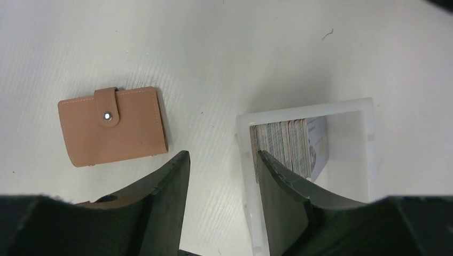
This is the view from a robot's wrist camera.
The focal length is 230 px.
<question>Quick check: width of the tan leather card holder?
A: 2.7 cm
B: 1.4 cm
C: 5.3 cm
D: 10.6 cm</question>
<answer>D</answer>
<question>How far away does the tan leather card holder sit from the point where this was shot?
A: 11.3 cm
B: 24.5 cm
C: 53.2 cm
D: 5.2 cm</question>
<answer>B</answer>
